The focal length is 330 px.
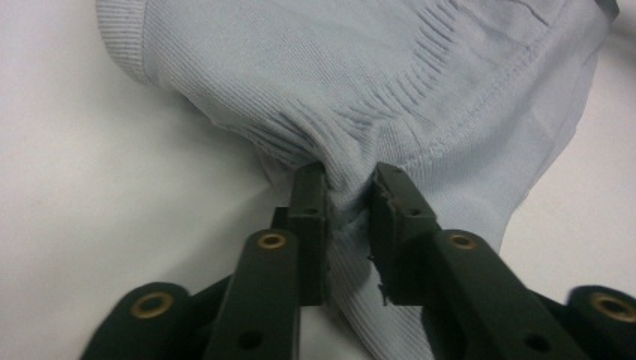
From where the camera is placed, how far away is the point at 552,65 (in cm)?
20.0

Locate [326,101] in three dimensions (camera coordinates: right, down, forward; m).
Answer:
(0.003, -0.029, 0.120)

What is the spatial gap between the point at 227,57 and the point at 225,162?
0.131 ft

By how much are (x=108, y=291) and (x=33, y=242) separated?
28 millimetres

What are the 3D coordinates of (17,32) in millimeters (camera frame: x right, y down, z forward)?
(-121, -60, 130)

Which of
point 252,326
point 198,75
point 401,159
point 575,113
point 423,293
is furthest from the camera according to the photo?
point 575,113

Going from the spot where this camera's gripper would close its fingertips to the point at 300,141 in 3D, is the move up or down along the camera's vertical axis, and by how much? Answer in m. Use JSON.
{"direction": "up", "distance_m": 0.020}

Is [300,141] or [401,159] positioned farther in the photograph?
[401,159]

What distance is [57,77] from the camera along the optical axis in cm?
12.5

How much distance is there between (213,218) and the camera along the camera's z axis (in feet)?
0.372

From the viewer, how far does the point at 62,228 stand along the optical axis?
10.1 cm

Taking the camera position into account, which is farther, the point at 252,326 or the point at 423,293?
the point at 423,293

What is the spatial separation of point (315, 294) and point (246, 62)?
2.89 inches

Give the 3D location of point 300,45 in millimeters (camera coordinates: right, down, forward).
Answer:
(-7, -52, 126)

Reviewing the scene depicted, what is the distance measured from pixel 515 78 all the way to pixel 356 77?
0.102 metres

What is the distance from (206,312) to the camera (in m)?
0.063

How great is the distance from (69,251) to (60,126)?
0.048 m

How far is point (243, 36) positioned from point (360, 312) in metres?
0.096

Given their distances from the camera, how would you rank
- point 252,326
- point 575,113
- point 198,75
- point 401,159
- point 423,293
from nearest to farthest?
point 252,326, point 423,293, point 198,75, point 401,159, point 575,113

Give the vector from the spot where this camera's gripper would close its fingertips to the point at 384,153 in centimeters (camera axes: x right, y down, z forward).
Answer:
(1.5, -1.7, 0.6)

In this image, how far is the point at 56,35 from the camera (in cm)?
13.4

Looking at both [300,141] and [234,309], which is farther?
[300,141]

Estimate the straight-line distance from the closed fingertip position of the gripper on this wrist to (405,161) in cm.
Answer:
2.9

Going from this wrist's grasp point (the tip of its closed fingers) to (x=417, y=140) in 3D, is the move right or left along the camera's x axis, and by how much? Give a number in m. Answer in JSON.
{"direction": "right", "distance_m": 0.030}

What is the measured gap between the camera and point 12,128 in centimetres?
11.2

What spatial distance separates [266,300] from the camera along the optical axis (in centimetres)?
5.6

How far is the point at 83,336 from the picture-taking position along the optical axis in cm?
9.0
